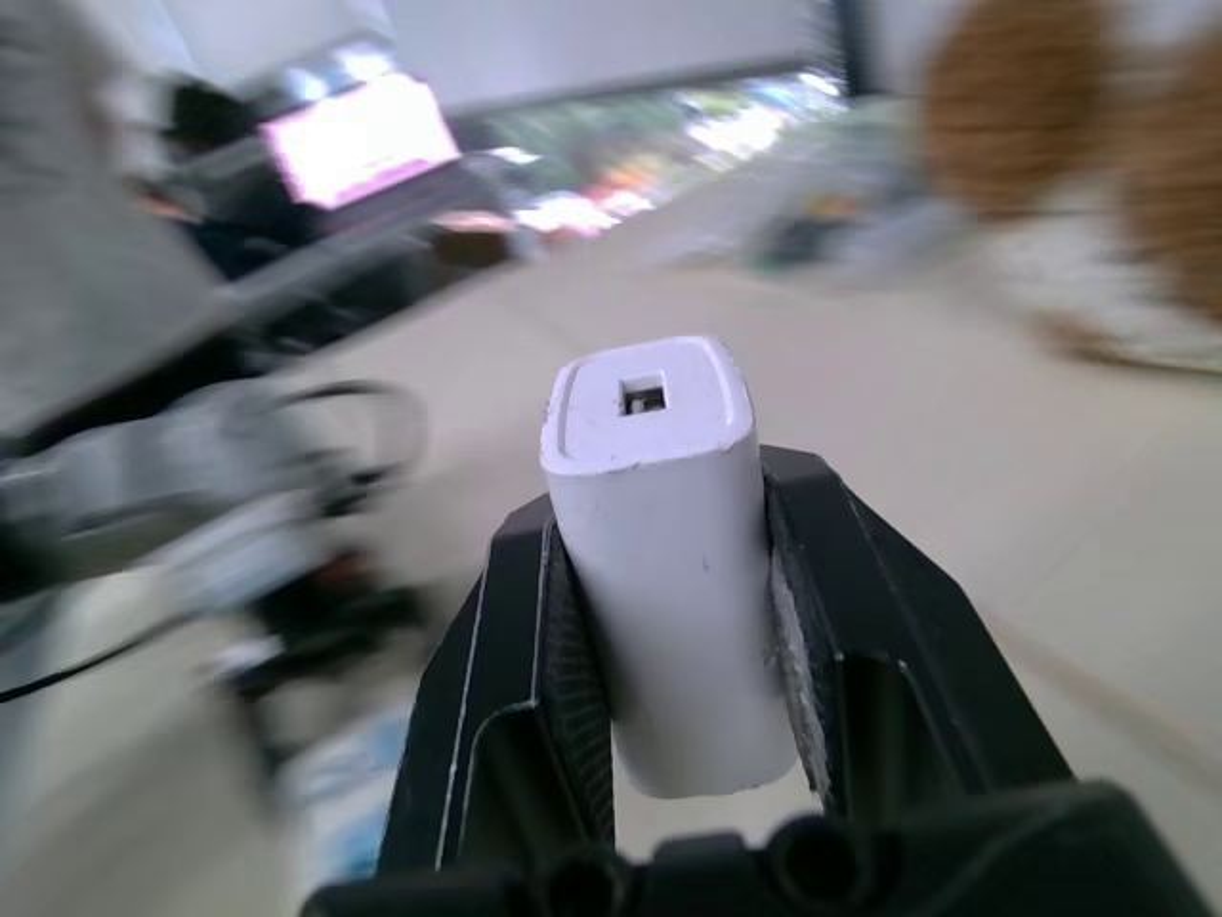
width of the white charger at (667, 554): 0.019 m
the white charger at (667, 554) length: 0.054 m
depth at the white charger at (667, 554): 0.075 m
